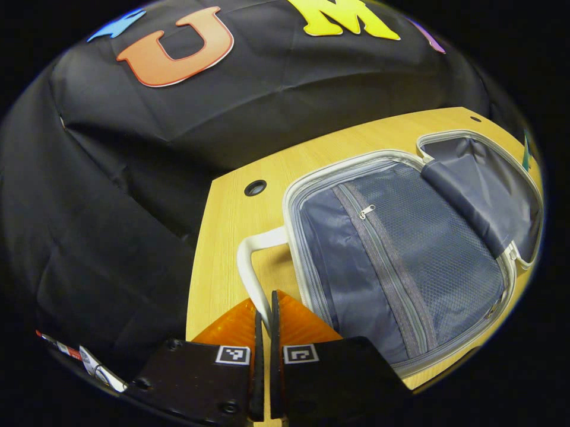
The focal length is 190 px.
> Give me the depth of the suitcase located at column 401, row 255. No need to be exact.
approx. 6 in
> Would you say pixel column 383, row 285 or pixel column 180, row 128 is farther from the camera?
pixel column 180, row 128
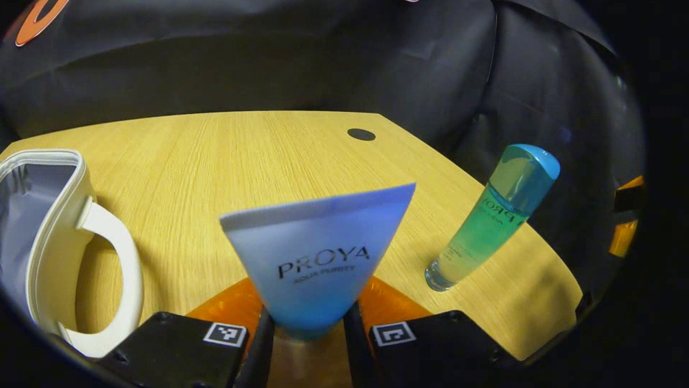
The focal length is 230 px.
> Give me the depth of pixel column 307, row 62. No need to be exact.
approx. 14 in
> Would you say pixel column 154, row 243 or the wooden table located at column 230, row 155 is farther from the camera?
the wooden table located at column 230, row 155
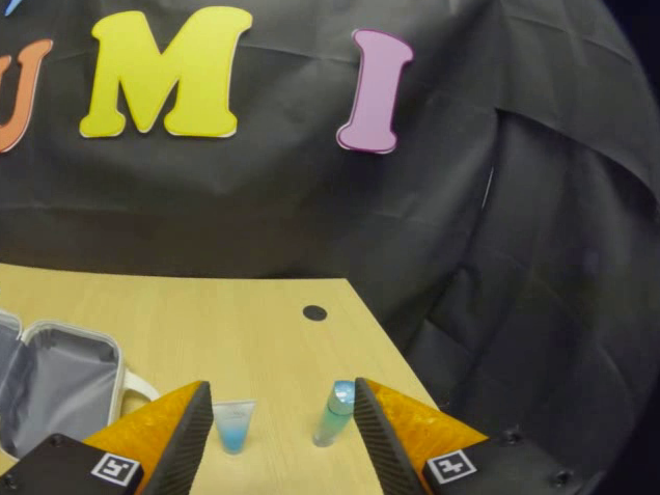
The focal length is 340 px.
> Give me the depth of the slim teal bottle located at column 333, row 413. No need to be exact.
approx. 15 in
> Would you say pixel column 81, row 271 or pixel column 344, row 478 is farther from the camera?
pixel column 81, row 271
